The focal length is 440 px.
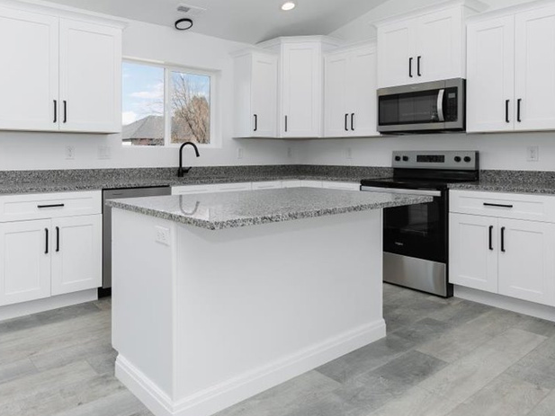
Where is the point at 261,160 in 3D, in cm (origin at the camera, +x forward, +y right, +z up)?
(526, -22, 58)

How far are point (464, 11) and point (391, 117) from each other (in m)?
1.00

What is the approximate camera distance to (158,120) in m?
4.39

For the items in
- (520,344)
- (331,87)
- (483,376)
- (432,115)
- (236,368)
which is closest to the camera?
(236,368)

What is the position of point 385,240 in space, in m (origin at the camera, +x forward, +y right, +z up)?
(4.12, 0.92, -0.27)

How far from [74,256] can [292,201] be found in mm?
1888

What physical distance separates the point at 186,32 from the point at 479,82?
8.98 feet

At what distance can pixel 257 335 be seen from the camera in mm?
2164

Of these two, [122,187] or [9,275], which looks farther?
[122,187]

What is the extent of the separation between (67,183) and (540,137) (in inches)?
148

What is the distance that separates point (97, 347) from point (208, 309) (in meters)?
1.00

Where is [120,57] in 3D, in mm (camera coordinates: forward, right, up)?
(3394, -1302, 1250)

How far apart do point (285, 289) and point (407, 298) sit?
1.76 m

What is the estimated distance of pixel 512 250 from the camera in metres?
3.49

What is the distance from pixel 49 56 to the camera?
3001 mm

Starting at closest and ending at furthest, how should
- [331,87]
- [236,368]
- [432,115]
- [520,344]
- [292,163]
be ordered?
[236,368]
[520,344]
[432,115]
[331,87]
[292,163]

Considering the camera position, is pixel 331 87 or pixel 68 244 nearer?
pixel 68 244

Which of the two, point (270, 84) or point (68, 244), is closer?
point (68, 244)

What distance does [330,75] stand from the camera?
15.5 feet

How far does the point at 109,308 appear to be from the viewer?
10.3ft

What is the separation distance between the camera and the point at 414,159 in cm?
446

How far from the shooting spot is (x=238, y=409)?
6.62 ft

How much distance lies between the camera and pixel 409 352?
2.70 meters
